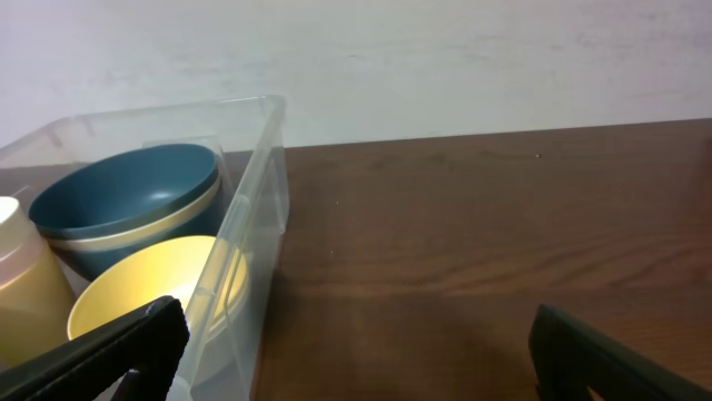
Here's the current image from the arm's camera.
What lateral offset separates the blue bowl at (127,201) from the gripper's fingertips?
(A) right: 25.1 cm (B) left: 25.1 cm
(B) left: 25.1 cm
remaining end effector advance to the blue bowl at (127,201)?
(A) 15.2 cm (B) 8.1 cm (C) 28.6 cm (D) 53.7 cm
(C) 28.6 cm
